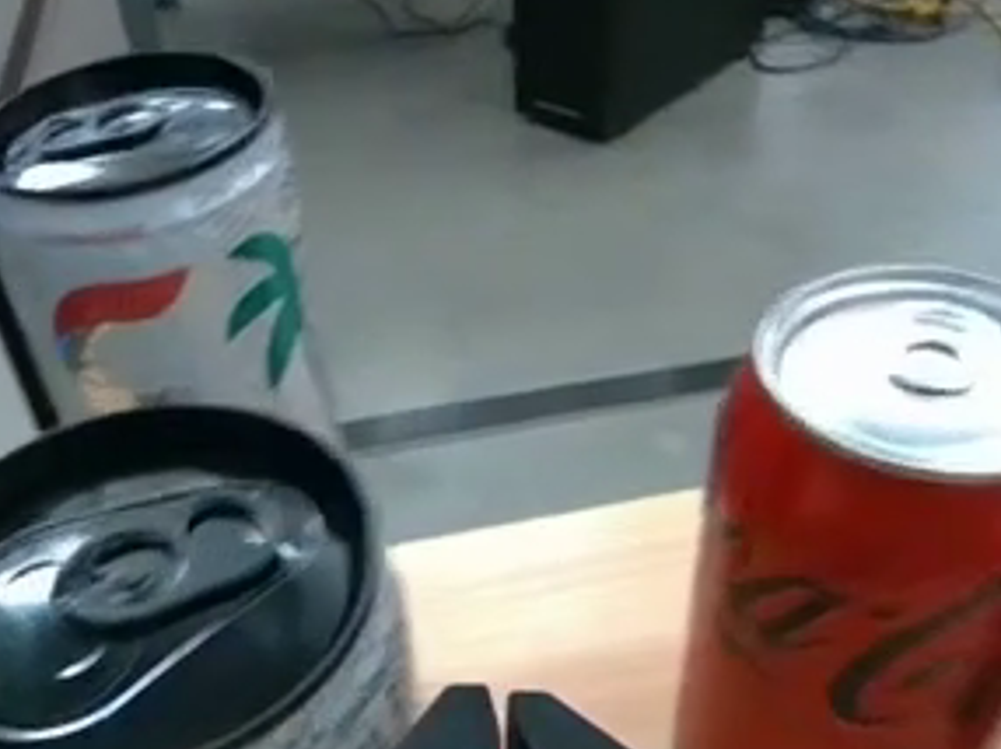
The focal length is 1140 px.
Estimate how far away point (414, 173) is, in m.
2.315
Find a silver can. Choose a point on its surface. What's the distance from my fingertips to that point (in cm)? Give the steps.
Where the fingertips would meet: pixel (500, 737), depth ≈ 11.0 cm
Silver can: pixel (141, 197), depth ≈ 18.2 cm
Forward = object depth − fingertip depth = 18.2 − 11.0 = 7.2 cm
Right of the fingertips ≈ -5.1 cm
Down from the fingertips ≈ -7.4 cm
Straight-line distance = √(forward² + right² + down²) = √(7.2² + (-5.1)² + (-7.4)²) = 11.5 cm
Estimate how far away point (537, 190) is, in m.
2.218
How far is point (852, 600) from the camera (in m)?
0.179
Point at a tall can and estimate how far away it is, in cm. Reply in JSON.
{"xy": [911, 495], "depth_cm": 16.6}
